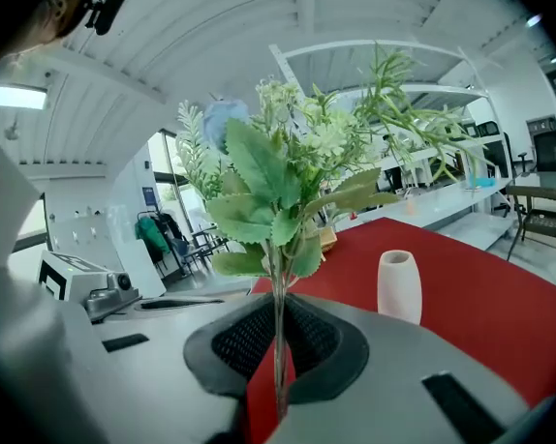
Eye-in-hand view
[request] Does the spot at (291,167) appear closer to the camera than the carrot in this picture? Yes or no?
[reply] I can't find the carrot in this picture.
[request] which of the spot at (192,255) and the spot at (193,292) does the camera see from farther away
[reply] The spot at (192,255) is further.
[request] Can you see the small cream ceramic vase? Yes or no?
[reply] Yes.
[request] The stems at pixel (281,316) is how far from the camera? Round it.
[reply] Around 10 cm.
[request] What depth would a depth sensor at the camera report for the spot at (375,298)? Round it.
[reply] 23 cm.
